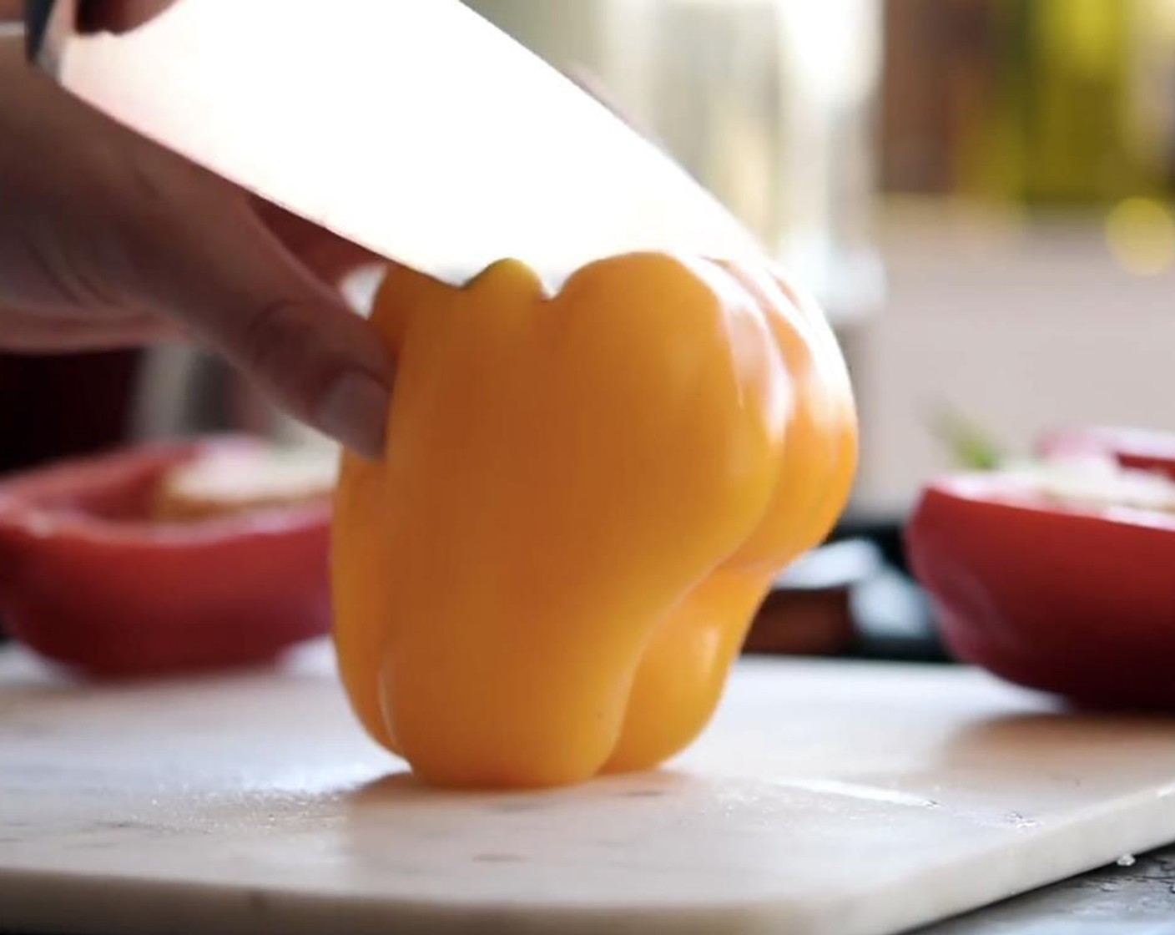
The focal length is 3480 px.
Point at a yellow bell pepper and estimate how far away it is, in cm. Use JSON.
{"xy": [577, 512], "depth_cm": 58.3}
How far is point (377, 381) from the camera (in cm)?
60.6
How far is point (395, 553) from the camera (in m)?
0.600
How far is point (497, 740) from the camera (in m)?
0.592
